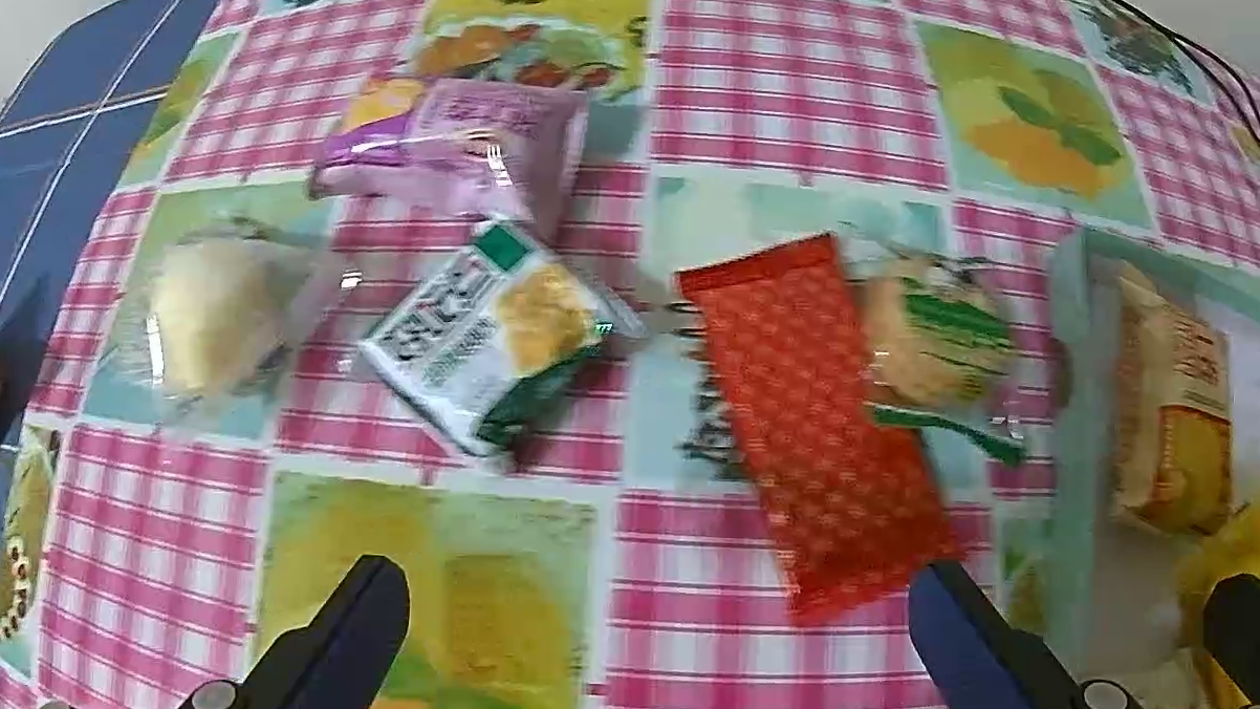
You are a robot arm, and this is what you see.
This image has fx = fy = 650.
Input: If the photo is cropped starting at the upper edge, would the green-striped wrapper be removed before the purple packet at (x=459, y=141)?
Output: no
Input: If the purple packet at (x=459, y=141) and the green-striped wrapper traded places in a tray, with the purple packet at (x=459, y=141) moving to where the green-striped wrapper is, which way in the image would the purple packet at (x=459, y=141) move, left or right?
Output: right
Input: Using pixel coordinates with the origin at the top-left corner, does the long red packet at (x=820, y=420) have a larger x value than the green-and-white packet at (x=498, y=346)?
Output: yes
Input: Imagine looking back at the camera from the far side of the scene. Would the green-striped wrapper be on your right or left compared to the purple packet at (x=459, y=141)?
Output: left
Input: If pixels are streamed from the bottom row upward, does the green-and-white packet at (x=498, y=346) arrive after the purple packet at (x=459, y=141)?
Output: no
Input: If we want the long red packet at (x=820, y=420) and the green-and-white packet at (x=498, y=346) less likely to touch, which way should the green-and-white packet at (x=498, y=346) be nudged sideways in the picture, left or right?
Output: left
